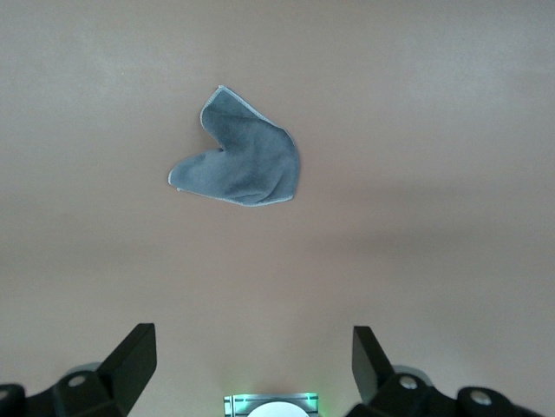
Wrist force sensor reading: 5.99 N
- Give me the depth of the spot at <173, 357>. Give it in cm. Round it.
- 66 cm.
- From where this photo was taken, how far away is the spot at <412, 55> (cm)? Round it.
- 52 cm.
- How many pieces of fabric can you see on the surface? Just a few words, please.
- Just one.
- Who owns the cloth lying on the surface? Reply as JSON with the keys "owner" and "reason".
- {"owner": null, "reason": "I can't tell who owns the cloth from a photo."}
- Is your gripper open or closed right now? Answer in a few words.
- It's open.
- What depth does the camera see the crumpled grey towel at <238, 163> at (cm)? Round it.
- 54 cm.
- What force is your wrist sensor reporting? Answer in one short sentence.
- My wrist force sensor reads 5.99 N.
